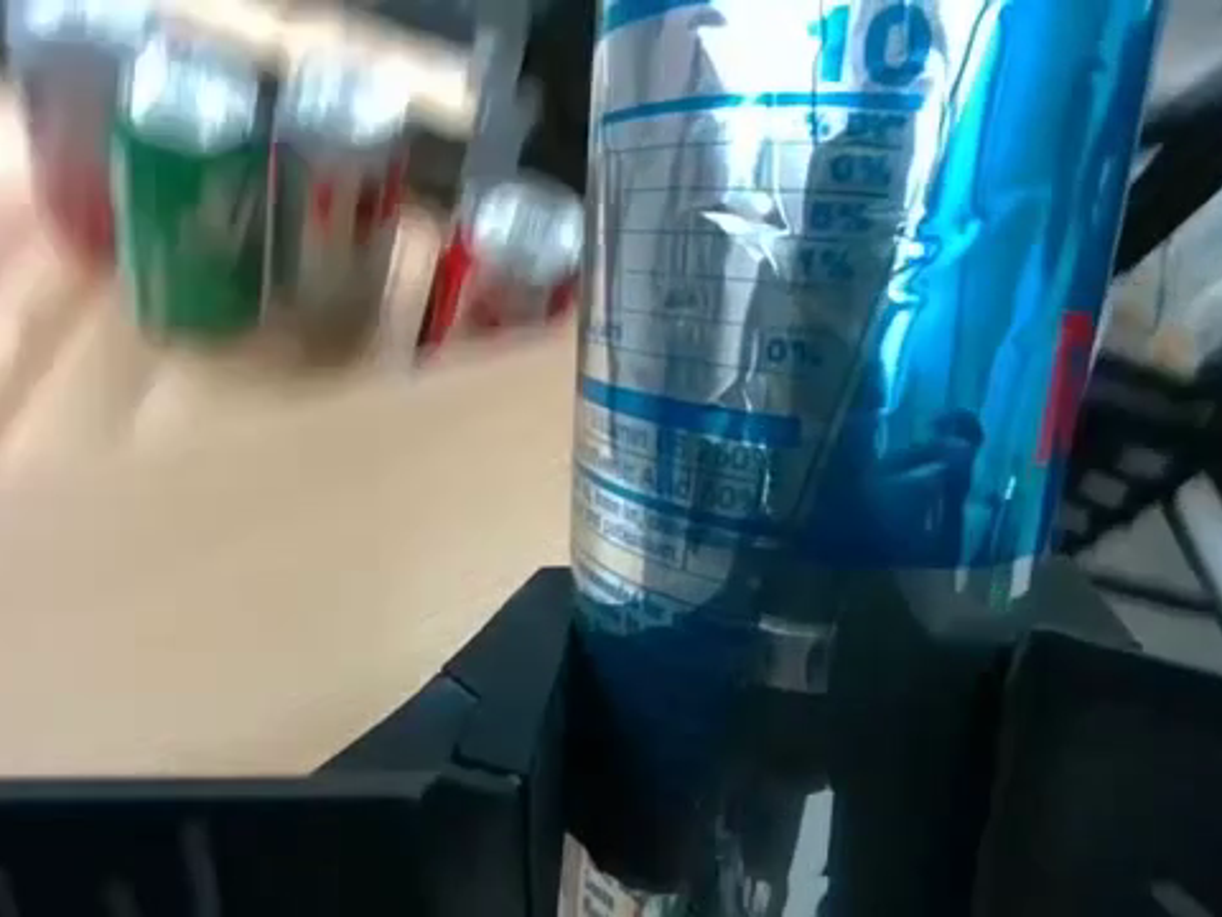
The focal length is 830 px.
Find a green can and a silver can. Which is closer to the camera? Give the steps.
Green can: pixel (189, 131), depth ~ 33.1 cm
Silver can: pixel (342, 103), depth ~ 37.1 cm
Comparison: 33.1 < 37.1
Closer: green can
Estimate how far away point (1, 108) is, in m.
0.46
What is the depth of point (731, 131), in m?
0.07
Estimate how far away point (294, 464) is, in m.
0.23
